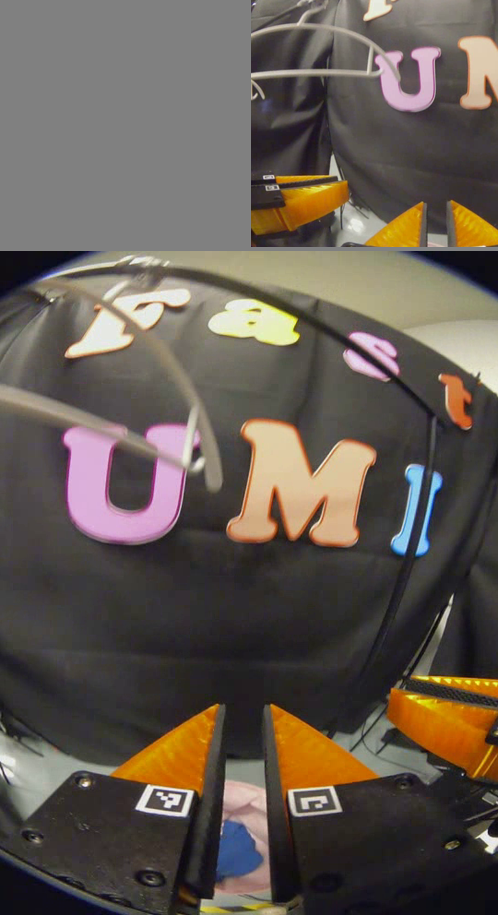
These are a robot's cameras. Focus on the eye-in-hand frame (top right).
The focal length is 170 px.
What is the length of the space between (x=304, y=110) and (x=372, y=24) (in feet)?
1.935

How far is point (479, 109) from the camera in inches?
20.17

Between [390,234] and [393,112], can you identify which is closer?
[390,234]

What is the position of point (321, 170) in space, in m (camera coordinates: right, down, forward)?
(-0.336, 0.300, 0.929)

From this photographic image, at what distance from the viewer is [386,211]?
0.946 meters

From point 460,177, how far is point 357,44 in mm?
880

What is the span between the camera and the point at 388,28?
0.652m

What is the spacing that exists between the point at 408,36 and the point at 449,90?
31.7 cm

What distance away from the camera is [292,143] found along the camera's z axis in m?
0.762

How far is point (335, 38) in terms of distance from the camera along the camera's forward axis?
34.00 inches

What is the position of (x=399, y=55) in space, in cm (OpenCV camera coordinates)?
(8.2, -32.2, 64.4)

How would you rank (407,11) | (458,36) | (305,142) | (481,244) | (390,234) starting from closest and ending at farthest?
(481,244)
(390,234)
(458,36)
(407,11)
(305,142)

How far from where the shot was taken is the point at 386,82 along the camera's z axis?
28.57 inches

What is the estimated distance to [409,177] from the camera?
0.737 meters

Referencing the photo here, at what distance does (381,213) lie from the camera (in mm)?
996

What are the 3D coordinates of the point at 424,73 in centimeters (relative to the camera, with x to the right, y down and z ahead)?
(18.2, -22.5, 59.7)

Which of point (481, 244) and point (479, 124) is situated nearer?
point (481, 244)

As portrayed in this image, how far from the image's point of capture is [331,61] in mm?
908

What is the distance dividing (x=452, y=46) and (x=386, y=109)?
41.6 centimetres

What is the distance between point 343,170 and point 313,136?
32.4cm

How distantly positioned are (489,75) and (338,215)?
1.446m

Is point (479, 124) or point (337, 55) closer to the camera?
point (479, 124)

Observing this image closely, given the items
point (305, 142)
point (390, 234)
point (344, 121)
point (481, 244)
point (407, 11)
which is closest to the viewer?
point (481, 244)
